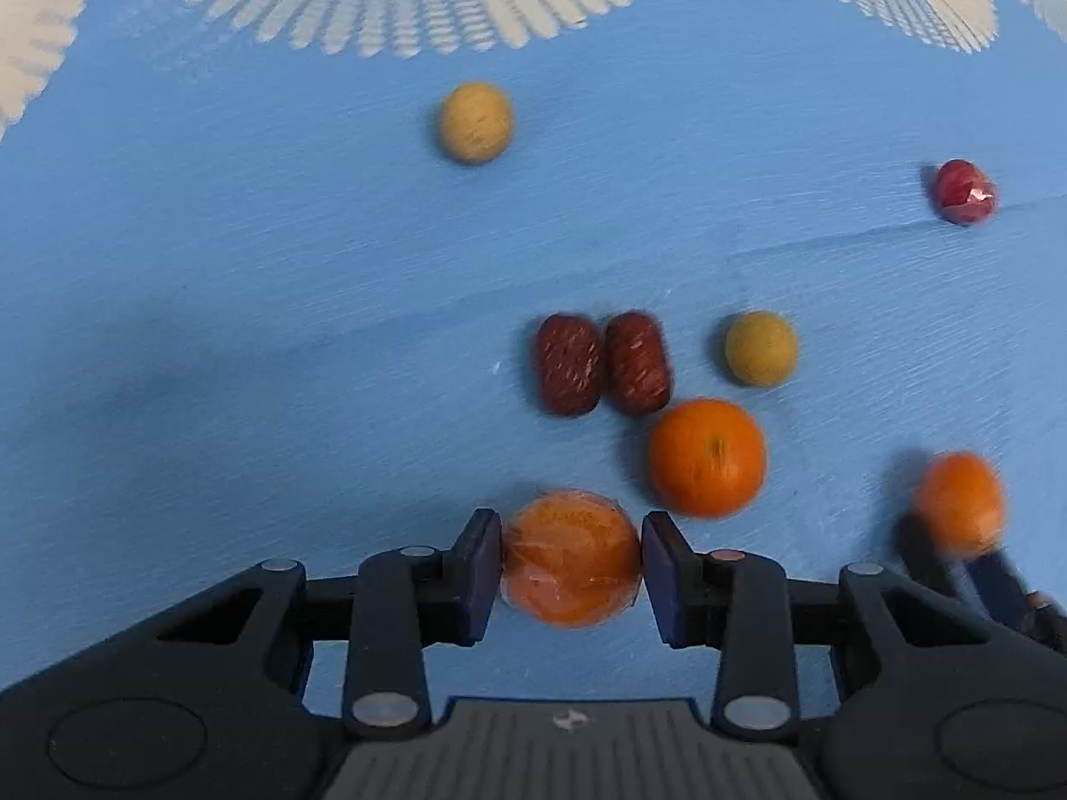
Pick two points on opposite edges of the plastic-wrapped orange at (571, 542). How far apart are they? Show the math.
True size ≈ 3.3 cm
Opposite edges: (571, 490), (571, 627)
Apparent size = 627 - 490 = 137 px
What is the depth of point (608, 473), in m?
0.199
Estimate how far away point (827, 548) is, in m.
0.207
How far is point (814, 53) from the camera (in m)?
0.279
